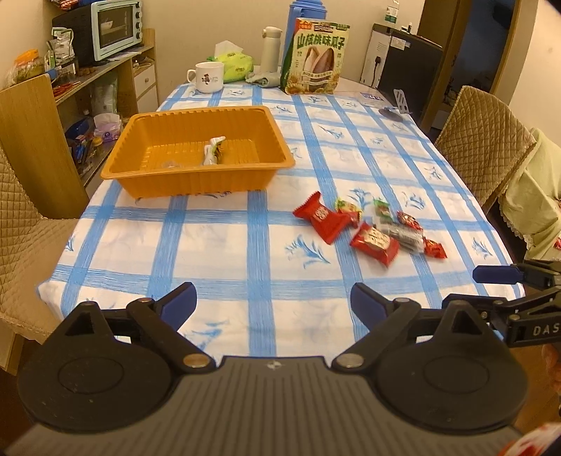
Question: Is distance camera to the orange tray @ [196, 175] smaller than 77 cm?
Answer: yep

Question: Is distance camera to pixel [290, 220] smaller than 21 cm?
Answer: nope

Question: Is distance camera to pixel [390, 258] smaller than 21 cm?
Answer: nope

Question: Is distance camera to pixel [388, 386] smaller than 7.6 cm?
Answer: yep

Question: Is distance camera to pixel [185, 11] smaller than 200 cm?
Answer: yep

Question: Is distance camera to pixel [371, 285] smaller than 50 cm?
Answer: yep

